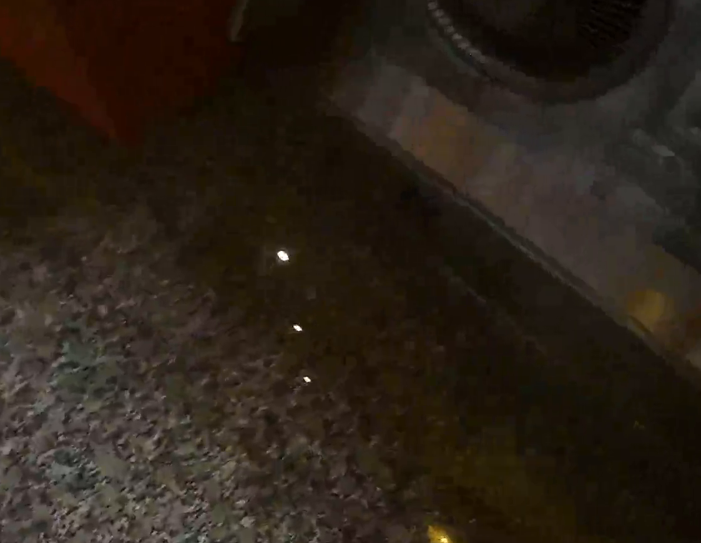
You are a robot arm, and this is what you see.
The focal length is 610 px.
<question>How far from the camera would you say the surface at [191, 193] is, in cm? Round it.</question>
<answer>61 cm</answer>
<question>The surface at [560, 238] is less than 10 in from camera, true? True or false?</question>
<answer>false</answer>
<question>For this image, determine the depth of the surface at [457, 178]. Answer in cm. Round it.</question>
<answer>56 cm</answer>
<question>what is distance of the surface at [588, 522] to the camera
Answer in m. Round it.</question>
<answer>0.46 m</answer>
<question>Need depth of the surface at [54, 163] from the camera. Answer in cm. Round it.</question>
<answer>64 cm</answer>
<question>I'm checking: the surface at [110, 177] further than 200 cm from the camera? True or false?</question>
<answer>false</answer>
